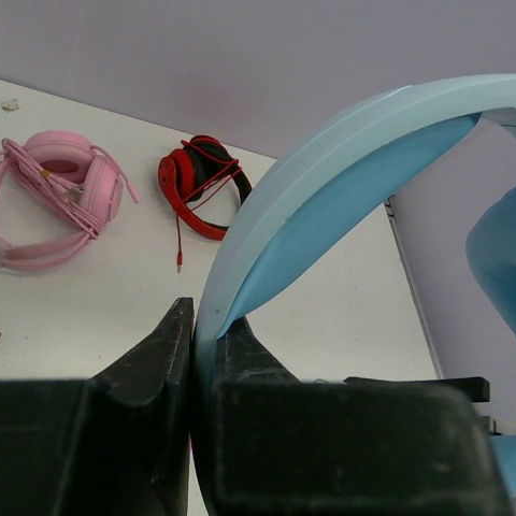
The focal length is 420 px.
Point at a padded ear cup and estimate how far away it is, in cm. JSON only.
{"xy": [63, 153], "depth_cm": 57.2}
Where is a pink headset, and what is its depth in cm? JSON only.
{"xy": [77, 182], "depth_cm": 59.3}
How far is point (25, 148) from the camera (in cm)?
57.1
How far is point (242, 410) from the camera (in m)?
0.033
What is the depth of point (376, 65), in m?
0.735
